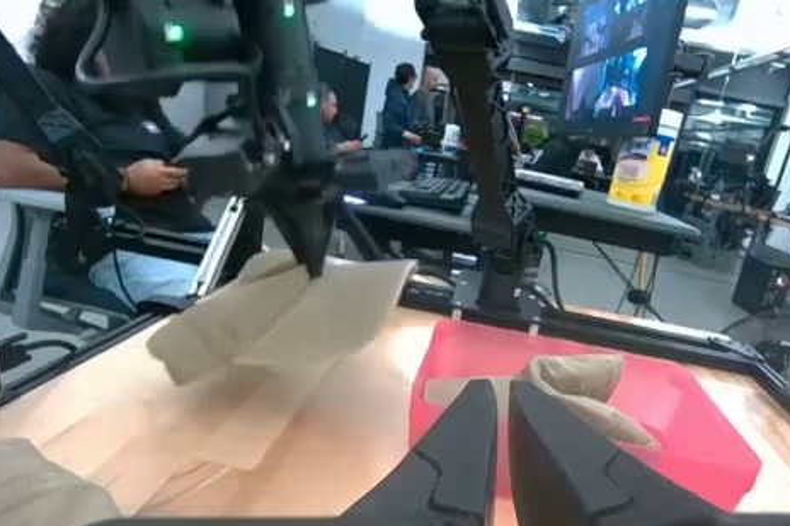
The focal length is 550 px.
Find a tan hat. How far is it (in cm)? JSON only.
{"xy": [280, 320], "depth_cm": 45.1}
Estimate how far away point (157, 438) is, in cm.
39.9
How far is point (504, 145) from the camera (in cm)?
64.3
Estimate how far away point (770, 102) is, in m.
4.665
